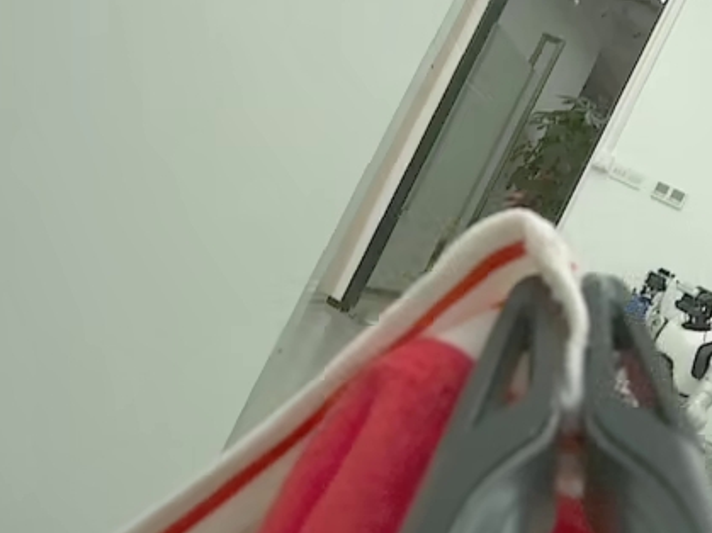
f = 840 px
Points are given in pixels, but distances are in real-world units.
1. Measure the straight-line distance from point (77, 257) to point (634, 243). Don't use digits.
three hundred thirty-two centimetres
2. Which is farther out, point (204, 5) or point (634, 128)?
point (634, 128)
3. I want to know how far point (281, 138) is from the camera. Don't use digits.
ninety-two centimetres
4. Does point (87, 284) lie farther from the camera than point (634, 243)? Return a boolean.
false
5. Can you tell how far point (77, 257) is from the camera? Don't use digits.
seventy-eight centimetres
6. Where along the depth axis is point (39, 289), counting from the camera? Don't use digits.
seventy-seven centimetres
